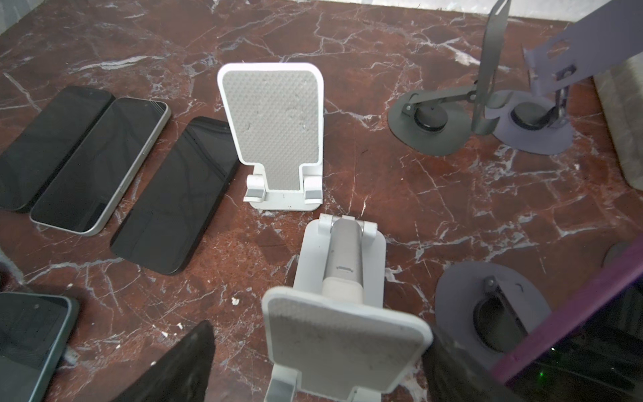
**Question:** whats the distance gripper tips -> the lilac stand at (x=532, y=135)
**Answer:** Estimated at 0.282 m.

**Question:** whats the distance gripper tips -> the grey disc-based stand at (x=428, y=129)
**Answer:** Estimated at 0.219 m.

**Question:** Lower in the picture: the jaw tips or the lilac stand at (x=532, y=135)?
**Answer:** In the picture, the jaw tips appear lower than the lilac stand at (x=532, y=135).

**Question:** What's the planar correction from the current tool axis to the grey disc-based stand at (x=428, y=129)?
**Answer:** Go 0.116 m right and 0.047 m up.

